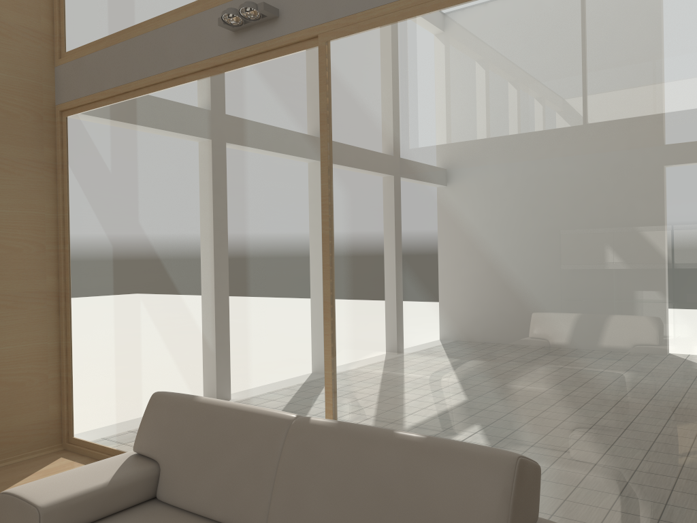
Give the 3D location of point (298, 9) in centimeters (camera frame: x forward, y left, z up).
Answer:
(330, 27, 137)

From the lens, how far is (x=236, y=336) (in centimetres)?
365

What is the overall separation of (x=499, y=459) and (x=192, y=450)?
1.31m

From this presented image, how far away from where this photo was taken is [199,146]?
150 inches

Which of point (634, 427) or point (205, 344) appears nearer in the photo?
point (634, 427)

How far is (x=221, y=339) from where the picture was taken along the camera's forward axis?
372 centimetres

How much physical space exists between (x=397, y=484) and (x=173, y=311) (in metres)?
2.44

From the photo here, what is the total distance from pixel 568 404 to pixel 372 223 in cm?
123

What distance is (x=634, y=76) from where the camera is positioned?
2331mm

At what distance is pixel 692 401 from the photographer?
2.23m

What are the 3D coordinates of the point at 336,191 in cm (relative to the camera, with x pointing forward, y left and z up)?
(317, 6, 37)

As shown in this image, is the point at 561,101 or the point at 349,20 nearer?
the point at 561,101

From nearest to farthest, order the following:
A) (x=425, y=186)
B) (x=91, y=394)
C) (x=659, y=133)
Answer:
1. (x=659, y=133)
2. (x=425, y=186)
3. (x=91, y=394)

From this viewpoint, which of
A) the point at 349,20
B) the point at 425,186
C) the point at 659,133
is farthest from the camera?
the point at 349,20

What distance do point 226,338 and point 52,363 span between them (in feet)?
6.14

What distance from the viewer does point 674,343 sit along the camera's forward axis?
7.43 feet

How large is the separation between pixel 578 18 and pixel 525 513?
1898 mm

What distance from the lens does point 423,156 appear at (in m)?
2.87

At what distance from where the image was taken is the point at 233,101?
3.63 m

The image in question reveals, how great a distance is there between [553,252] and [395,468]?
1133mm

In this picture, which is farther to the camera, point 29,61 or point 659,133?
point 29,61

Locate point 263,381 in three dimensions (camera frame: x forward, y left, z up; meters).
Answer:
(3.52, 0.49, -0.70)

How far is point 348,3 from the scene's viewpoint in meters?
3.10
